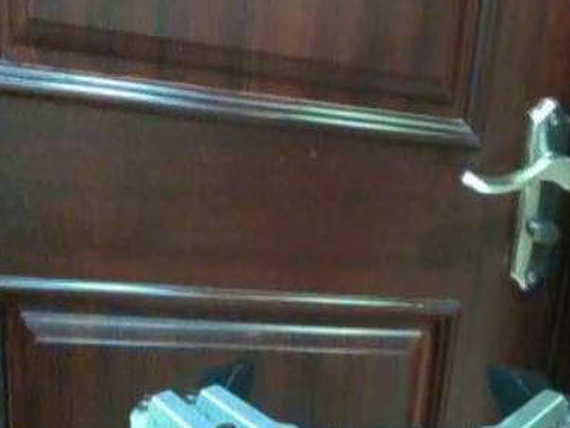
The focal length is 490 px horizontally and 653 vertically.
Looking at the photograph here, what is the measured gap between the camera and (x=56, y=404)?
504 millimetres

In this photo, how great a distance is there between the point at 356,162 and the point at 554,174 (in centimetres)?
18.6

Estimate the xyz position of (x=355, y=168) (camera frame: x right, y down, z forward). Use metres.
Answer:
(0.070, -0.033, 0.469)

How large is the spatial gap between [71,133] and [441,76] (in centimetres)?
33.8

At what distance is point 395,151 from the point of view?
468 mm

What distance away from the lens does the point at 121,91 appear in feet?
1.473

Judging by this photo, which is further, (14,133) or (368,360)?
(368,360)

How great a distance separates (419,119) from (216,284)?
230 mm

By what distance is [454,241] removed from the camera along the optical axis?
1.600 ft

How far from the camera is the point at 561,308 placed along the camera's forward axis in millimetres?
494

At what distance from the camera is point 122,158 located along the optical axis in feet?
1.511

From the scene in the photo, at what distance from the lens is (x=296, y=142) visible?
463 mm

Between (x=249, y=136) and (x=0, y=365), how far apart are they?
28.2 centimetres

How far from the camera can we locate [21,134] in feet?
1.486

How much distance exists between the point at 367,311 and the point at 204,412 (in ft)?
1.149

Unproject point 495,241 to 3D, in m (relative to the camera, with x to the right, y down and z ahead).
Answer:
(0.221, 0.022, 0.489)

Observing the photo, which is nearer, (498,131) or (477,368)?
(498,131)

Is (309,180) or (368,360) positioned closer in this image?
(309,180)

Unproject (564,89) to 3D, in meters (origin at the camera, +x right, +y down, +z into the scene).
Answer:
(0.284, -0.094, 0.462)

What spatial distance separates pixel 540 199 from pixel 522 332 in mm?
116

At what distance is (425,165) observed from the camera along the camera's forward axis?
0.471m
